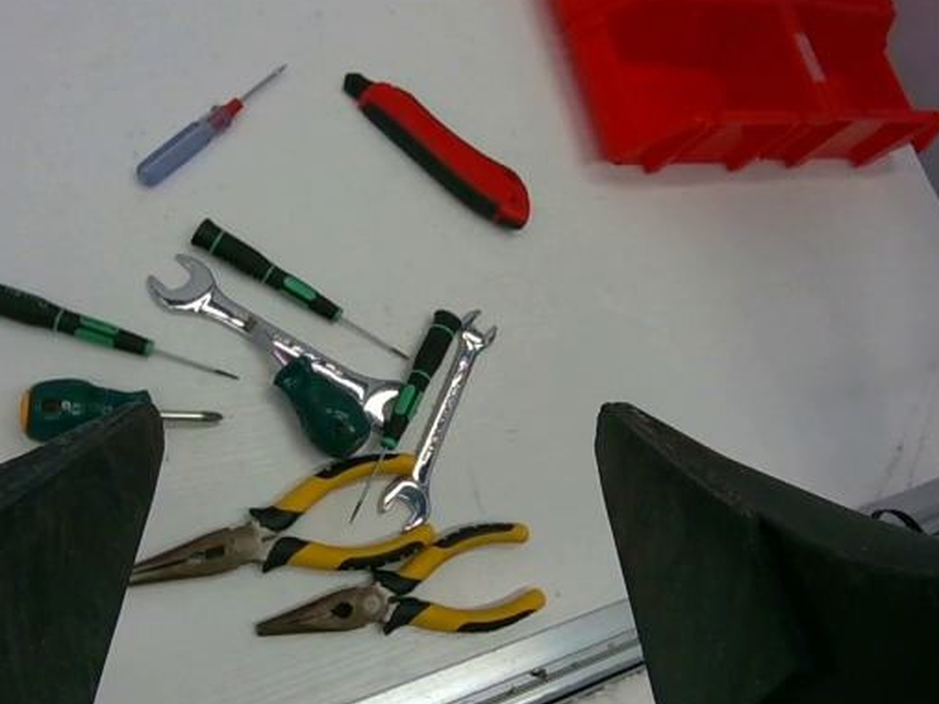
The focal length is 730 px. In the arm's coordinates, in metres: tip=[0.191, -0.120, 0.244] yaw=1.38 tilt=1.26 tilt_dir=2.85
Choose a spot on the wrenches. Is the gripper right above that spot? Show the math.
Wrenches: at (252, 328)
Going straight down, the gripper lands at: (245, 533)
Gap right in the picture ~ -0.005 m
Gap up in the picture ~ 0.115 m
Picture right, in the arm's axes = (cos(yaw), sin(yaw)) = (cos(1.38), sin(1.38)) = (0.190, 0.982)
Picture up, in the arm's axes = (-sin(yaw), cos(yaw)) = (-0.982, 0.190)
Move = gap right * picture right + gap up * picture up = -0.005 * (0.190, 0.982) + 0.115 * (-0.982, 0.190) = (-0.114, 0.017) m
Goal = tip + move = (0.191, -0.120) + (-0.114, 0.017) = (0.077, -0.103) m
Length of the move = sqrt((-0.114)**2 + 0.017**2) = 0.115 m
Lined up (within 0.02 m)? 0.115 >= 0.02, so no
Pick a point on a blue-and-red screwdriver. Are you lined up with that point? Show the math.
Blue-and-red screwdriver: at (200, 134)
Going straight down, the gripper lands at: (245, 533)
Gap right in the picture ~ -0.046 m
Gap up in the picture ~ 0.238 m
Picture right, in the arm's axes = (cos(yaw), sin(yaw)) = (cos(1.38), sin(1.38)) = (0.190, 0.982)
Picture up, in the arm's axes = (-sin(yaw), cos(yaw)) = (-0.982, 0.190)
Move = gap right * picture right + gap up * picture up = -0.046 * (0.190, 0.982) + 0.238 * (-0.982, 0.190) = (-0.242, 0.000) m
Goal = tip + move = (0.191, -0.120) + (-0.242, 0.000) = (-0.051, -0.120) m
Length of the move = sqrt((-0.242)**2 + 0.000**2) = 0.242 m
Lined up (within 0.02 m)? 0.242 >= 0.02, so no
